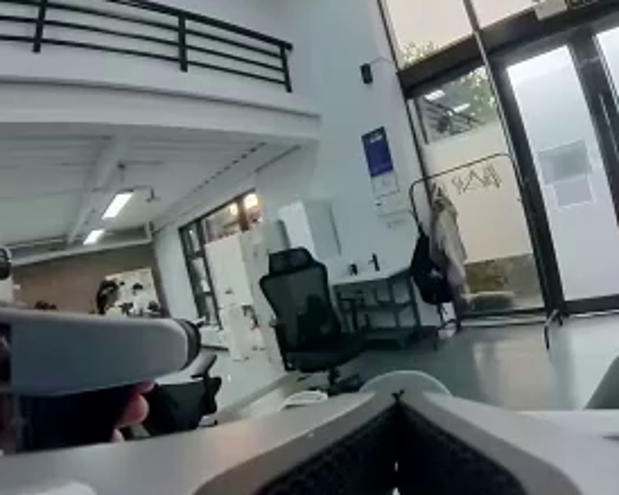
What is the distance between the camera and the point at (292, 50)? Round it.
387 centimeters.

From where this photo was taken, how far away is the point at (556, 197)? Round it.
229 centimeters.

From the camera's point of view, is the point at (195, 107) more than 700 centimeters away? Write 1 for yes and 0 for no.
0

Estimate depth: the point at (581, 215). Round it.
216 centimeters.

